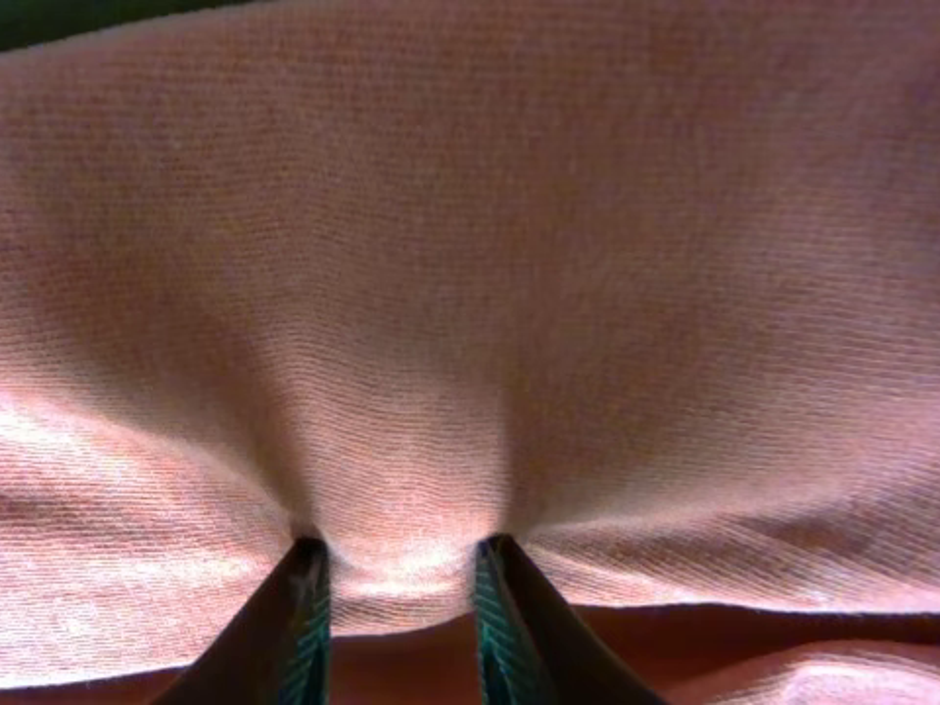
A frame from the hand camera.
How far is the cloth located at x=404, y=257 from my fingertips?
54mm
